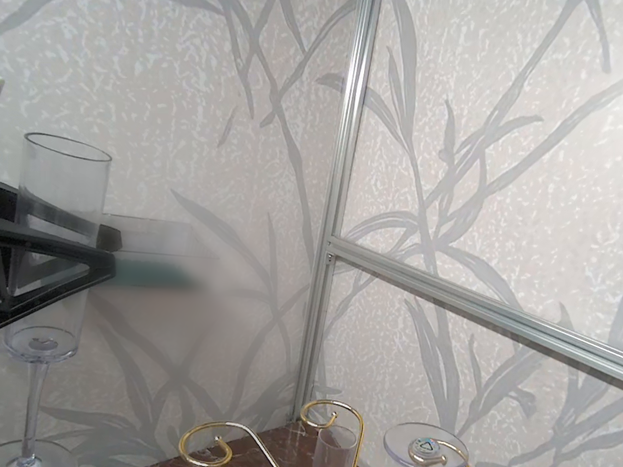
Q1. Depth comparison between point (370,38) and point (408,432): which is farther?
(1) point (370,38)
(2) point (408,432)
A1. 1

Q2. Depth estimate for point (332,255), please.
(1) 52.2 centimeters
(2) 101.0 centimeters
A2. 2

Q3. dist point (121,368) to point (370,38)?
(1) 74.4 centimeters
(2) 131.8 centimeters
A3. 1

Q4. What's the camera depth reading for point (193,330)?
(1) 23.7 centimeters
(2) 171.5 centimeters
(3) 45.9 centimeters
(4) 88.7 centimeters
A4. 4

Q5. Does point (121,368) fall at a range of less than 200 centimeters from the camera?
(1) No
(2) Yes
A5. 2

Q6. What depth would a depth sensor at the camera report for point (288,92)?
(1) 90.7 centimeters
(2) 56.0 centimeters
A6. 1

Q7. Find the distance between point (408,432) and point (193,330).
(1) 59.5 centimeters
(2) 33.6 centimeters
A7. 1

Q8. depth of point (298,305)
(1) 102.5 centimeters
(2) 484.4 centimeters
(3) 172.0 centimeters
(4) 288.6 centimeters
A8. 1

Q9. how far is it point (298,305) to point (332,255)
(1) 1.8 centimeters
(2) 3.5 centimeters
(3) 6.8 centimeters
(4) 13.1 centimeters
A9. 4

